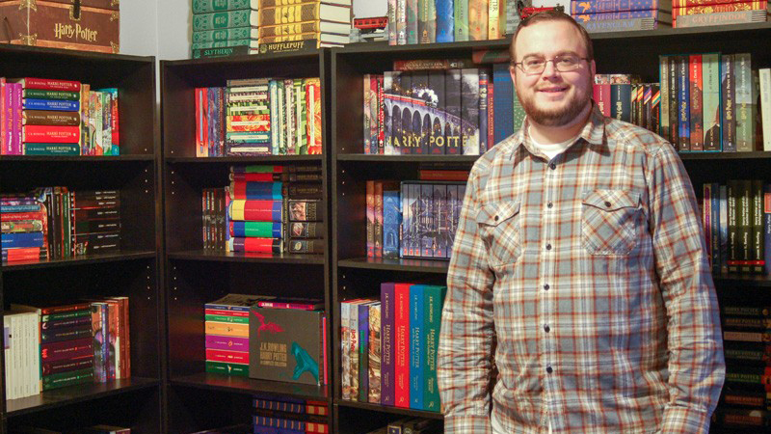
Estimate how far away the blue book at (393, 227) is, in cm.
315.4
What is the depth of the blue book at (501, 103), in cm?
289.8
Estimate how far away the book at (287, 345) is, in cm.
334.6
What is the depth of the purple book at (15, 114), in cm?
308.8
